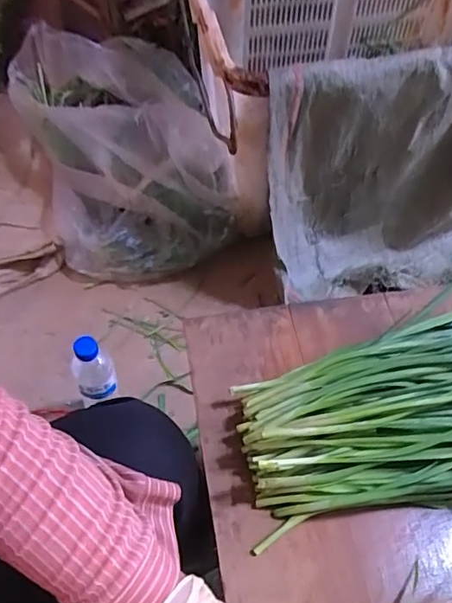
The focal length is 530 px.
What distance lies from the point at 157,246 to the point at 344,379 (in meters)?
0.62

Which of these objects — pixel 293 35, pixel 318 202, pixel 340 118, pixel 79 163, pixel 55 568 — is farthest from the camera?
pixel 293 35

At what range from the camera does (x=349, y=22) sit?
4.126 ft

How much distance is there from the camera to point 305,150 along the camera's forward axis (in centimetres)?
88.6

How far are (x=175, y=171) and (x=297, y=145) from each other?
0.790 ft

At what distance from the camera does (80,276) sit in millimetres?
1054

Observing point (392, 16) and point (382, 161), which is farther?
point (392, 16)

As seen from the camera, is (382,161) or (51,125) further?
(51,125)

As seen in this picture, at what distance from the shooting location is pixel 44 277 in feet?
3.46

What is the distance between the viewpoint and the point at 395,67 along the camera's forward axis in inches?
31.86

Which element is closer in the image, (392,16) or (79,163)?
(79,163)

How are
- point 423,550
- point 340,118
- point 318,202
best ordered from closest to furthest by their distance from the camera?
point 423,550
point 340,118
point 318,202

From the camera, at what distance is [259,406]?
49.0 centimetres

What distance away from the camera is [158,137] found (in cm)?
99.4

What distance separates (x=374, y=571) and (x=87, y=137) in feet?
2.98

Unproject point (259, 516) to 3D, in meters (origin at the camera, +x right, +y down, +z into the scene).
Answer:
(0.031, 0.195, 0.455)

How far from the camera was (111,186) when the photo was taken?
1.07 m

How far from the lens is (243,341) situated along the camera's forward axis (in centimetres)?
57.3

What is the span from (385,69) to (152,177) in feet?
1.40

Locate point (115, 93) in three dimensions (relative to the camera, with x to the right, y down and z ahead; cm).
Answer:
(-24.3, -44.1, 125.1)

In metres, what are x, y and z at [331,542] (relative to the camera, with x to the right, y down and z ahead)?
(0.094, 0.213, 0.438)

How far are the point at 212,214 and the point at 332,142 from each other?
10.21 inches

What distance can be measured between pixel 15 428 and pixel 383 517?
328 mm
